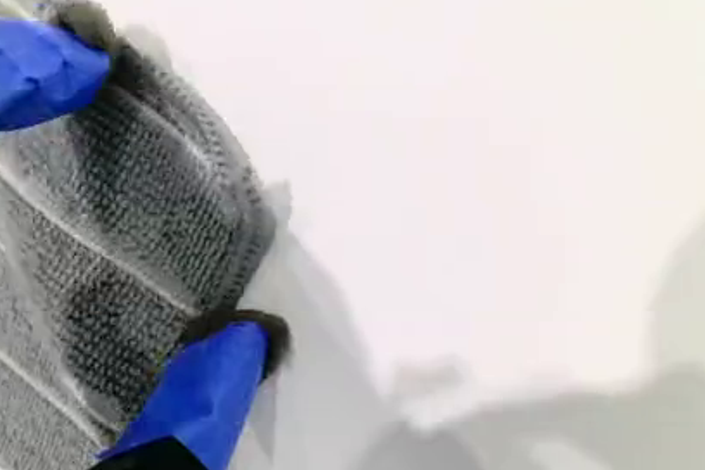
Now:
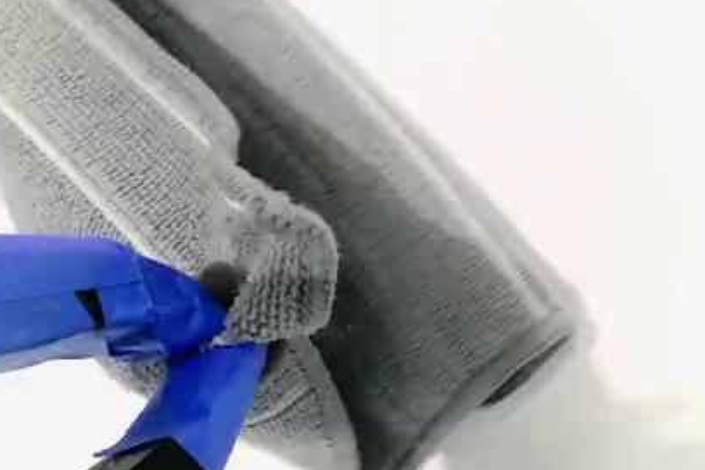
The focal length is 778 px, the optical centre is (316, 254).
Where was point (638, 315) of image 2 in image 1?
out of view
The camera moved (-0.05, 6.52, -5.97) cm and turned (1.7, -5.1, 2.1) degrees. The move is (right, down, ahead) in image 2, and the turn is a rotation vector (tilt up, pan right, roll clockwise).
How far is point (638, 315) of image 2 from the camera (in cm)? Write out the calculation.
In image 1: out of view, so can't triangulate
Estimated depth: about 17.3 cm
